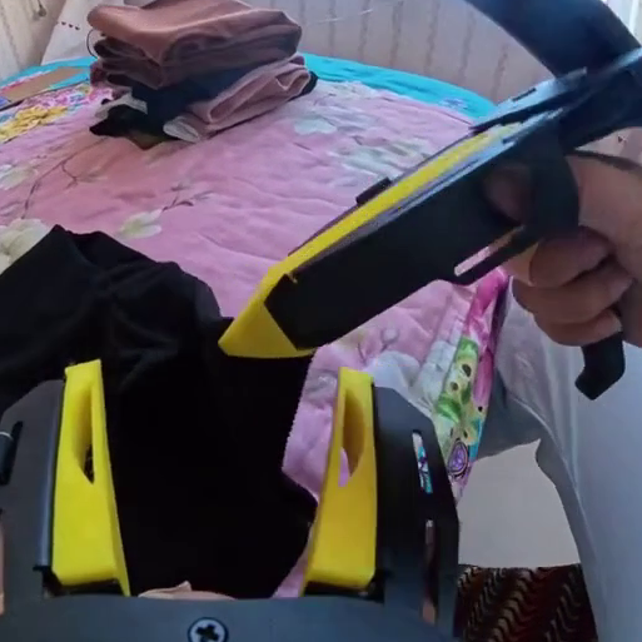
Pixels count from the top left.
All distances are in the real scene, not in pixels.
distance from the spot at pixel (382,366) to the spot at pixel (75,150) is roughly 22 inches
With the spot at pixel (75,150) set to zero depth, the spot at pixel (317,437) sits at -9 inches.
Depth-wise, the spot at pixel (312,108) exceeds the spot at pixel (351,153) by 4 inches.
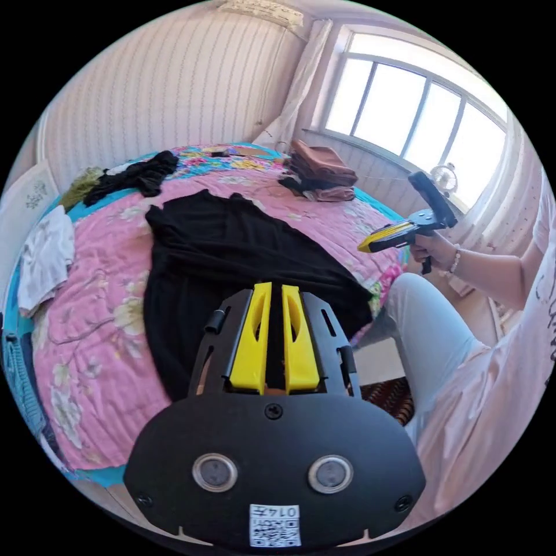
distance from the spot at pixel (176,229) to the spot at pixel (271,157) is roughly 50 inches
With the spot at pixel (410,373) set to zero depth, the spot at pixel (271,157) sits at 34 inches.
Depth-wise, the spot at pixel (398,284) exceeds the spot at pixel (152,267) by 7 inches.
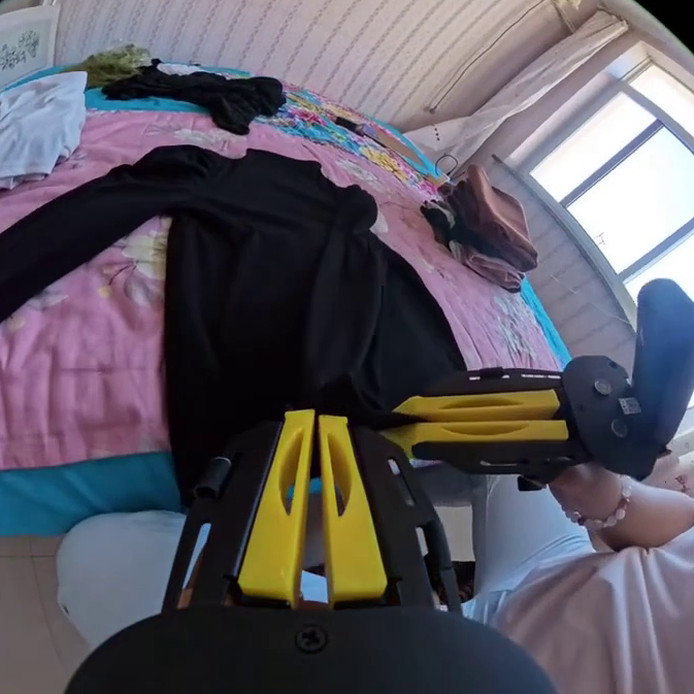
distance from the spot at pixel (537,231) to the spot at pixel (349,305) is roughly 77 inches
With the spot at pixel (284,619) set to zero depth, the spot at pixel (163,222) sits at 11 inches.
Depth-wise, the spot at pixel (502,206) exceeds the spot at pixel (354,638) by 31 inches.
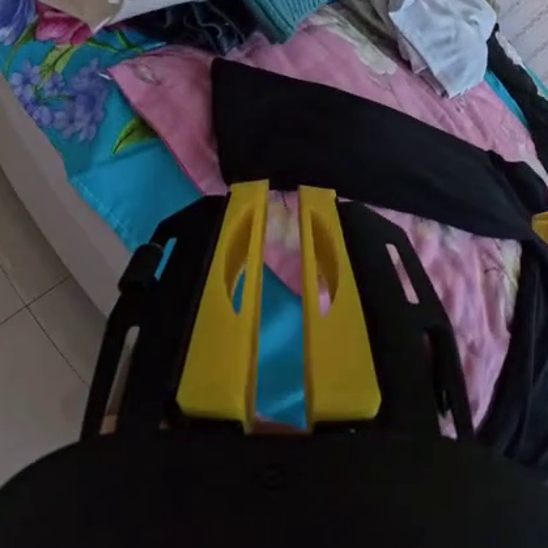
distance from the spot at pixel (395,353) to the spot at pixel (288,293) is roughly 8 inches
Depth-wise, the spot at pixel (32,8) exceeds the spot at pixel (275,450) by 7 inches.
